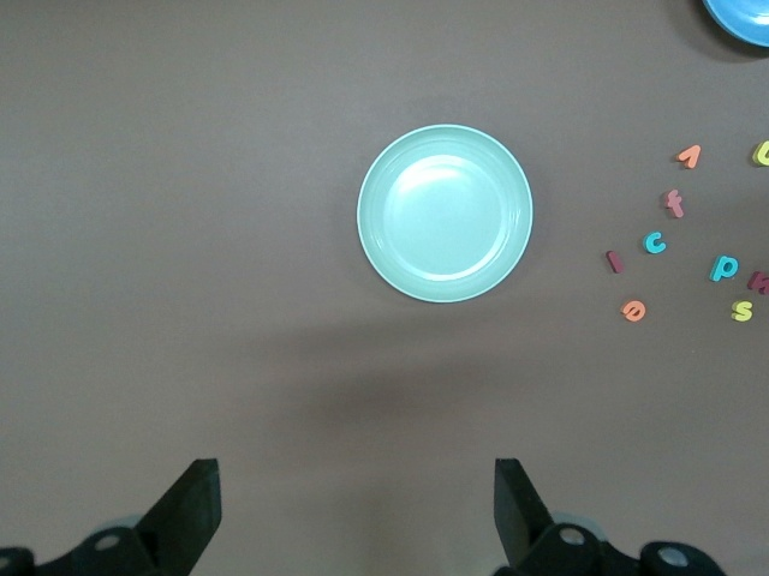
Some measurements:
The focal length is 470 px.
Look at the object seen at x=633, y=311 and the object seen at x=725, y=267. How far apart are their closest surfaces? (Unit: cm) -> 8.3 centimeters
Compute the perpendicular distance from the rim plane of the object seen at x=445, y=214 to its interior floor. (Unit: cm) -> 1.9 centimeters
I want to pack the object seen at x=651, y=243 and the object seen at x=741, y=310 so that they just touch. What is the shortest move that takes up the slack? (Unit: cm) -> 11.6 centimeters
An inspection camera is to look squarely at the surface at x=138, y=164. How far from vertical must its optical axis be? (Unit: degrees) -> 0°
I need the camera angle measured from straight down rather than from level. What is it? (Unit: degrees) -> 9°
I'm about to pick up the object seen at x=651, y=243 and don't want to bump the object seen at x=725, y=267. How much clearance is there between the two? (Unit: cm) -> 6.6 centimeters
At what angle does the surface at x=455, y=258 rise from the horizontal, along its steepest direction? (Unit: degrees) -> 2°
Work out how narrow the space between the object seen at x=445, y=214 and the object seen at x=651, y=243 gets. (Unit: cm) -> 14.1 centimeters
